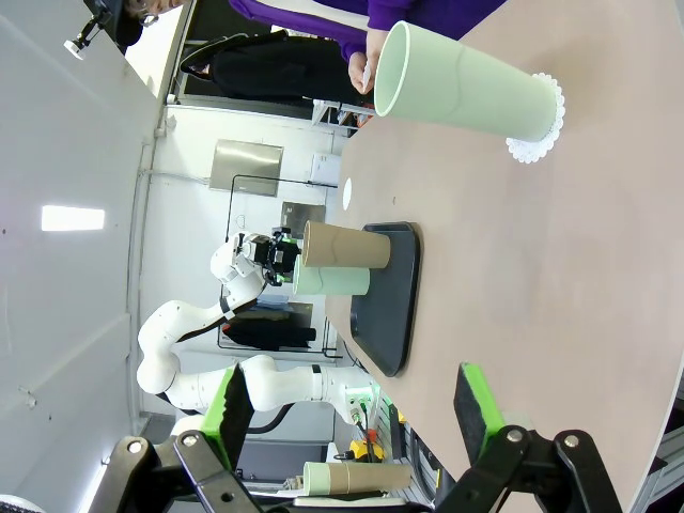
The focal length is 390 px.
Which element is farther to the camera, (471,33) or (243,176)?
(243,176)

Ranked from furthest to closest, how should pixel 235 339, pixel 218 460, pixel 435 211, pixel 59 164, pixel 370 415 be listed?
1. pixel 235 339
2. pixel 59 164
3. pixel 370 415
4. pixel 435 211
5. pixel 218 460

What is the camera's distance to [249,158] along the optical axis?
14.455 ft

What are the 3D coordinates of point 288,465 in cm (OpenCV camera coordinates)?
(-83.0, 275.3, 486.0)

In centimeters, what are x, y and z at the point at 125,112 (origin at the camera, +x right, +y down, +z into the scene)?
(-219.2, -151.7, 318.4)

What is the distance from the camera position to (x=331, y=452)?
54.27 inches

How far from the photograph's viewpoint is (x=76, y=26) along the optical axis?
188.4 cm

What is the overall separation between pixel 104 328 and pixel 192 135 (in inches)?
97.79

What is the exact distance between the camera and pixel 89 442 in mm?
2681

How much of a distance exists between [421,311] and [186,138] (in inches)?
178.21

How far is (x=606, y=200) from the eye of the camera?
0.823ft

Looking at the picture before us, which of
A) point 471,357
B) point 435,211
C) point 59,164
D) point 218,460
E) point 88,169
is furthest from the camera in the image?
point 88,169

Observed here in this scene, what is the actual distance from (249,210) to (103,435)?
9.770 ft

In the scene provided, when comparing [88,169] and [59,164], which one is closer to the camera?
[59,164]

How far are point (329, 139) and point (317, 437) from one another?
146.33 inches

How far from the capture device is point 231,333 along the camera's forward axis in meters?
4.182

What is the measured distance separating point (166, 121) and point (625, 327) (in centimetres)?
499.0

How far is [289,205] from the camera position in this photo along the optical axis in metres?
4.511

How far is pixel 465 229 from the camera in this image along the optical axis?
0.469m

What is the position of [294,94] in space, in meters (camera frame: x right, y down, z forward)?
(-0.359, -1.155, 2.419)

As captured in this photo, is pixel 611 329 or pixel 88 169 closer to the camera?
pixel 611 329

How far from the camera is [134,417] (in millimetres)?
3939

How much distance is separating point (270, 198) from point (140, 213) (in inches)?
61.41
